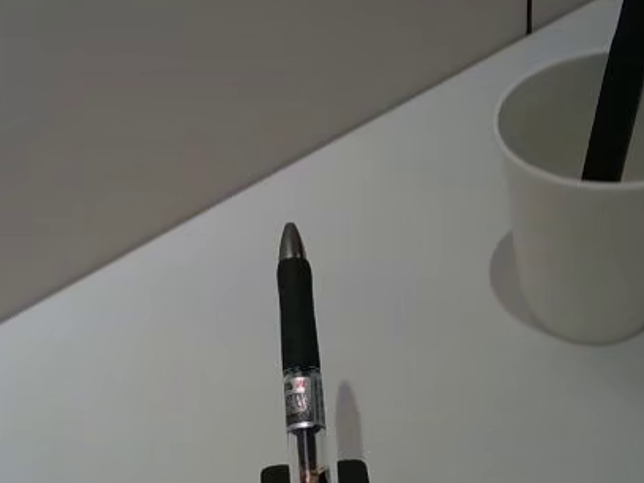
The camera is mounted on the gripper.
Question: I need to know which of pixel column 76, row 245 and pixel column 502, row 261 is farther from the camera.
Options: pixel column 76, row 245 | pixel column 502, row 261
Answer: pixel column 76, row 245

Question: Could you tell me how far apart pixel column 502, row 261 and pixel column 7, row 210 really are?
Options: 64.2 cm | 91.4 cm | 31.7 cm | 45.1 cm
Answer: 31.7 cm

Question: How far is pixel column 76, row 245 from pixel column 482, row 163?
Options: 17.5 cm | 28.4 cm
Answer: 28.4 cm

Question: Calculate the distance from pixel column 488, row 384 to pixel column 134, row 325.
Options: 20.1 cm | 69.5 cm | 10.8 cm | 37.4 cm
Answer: 20.1 cm

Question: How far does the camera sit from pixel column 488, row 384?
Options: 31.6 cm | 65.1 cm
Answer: 31.6 cm

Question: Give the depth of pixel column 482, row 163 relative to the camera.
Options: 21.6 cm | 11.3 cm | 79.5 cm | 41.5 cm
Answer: 41.5 cm

